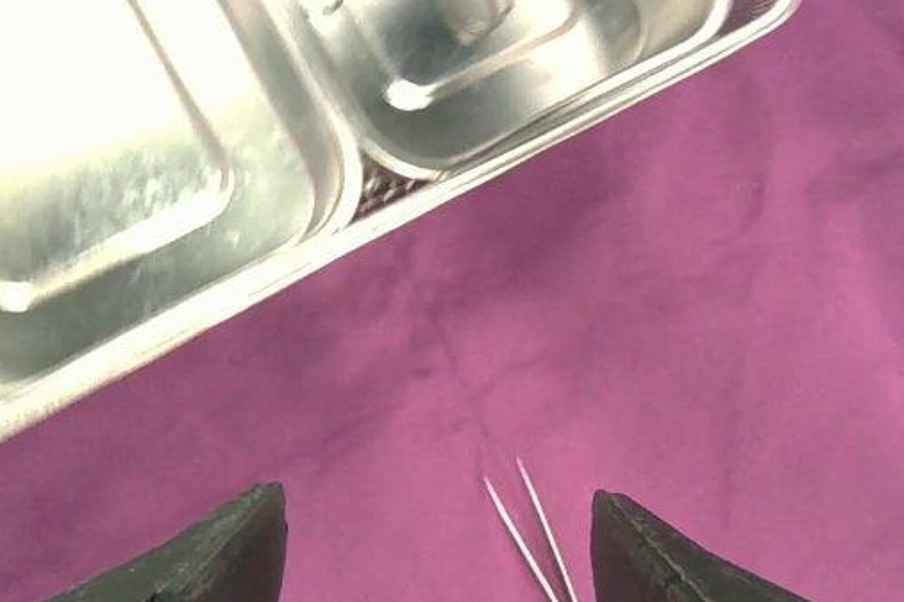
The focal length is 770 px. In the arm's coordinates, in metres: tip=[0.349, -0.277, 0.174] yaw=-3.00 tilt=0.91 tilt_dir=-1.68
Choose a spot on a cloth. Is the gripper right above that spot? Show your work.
Cloth: pixel (808, 315)
Where the gripper would land: (318, 458)
Error right in the picture ≈ 0.229 m
Error up in the picture ≈ 0.064 m
Picture right, in the arm's axes = (cos(yaw), sin(yaw)) = (cos(-3.00), sin(-3.00)) = (-0.990, -0.141)
Picture up, in the arm's axes = (-sin(yaw), cos(yaw)) = (0.141, -0.990)
Move = error right · picture right + error up · picture up = 0.229 · (-0.990, -0.141) + 0.064 · (0.141, -0.990) = (-0.218, -0.096) m
New position = tip + move = (0.349, -0.277) + (-0.218, -0.096) = (0.131, -0.373) m
Length of the move = √((-0.218)² + (-0.096)²) = 0.238 m
Lined up (within 0.02 m)? 0.238 ≥ 0.02, so no
